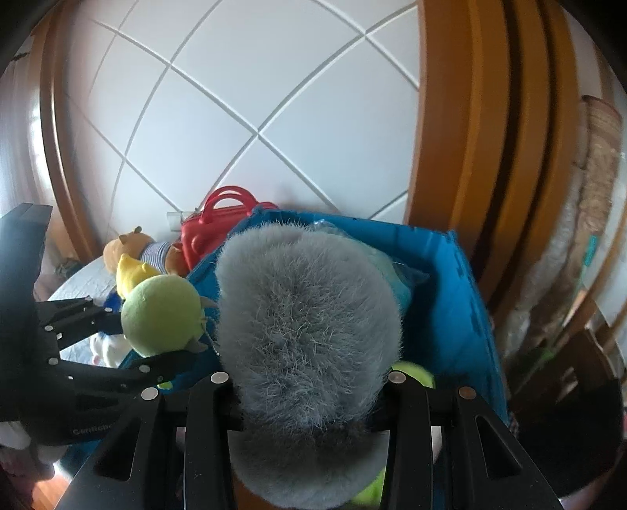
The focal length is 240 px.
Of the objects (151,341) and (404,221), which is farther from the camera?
(404,221)

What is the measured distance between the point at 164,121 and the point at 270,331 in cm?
87.3

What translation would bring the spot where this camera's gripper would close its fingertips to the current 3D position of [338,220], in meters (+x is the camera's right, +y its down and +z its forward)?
(0.058, -0.126, 0.335)

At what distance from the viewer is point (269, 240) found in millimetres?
98

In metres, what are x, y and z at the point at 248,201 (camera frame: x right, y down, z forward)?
(-0.158, -0.170, 0.610)

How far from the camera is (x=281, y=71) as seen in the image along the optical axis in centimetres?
49.2

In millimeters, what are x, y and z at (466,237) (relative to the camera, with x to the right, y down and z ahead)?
(406, -75, 524)

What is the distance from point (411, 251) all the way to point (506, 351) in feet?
2.537

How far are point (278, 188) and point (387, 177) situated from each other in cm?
32.4

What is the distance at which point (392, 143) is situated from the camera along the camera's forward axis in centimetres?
56.6

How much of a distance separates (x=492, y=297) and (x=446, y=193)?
0.398 meters

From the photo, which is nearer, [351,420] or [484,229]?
[351,420]

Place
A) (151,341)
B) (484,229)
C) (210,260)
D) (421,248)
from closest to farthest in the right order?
(151,341) < (210,260) < (421,248) < (484,229)

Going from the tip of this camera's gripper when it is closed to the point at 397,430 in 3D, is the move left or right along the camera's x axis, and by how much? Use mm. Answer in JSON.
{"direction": "right", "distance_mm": 25}

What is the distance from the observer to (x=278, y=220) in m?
0.500

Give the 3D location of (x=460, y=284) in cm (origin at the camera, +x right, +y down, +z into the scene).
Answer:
(22.7, 2.7, 30.9)

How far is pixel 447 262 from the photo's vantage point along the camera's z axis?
14.92 inches

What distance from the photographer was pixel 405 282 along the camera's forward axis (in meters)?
0.388

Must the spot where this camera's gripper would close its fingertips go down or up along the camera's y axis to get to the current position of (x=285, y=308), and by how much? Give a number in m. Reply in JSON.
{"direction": "up", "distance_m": 0.022}

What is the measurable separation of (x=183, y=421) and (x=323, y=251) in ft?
0.269

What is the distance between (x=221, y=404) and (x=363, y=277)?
69 mm

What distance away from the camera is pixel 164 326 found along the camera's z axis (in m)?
0.135

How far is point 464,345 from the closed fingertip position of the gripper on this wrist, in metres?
0.239

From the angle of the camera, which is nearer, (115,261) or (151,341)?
(151,341)

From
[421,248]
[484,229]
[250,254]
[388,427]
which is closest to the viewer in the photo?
[388,427]

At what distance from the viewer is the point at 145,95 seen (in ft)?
1.770

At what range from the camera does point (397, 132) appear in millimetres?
542
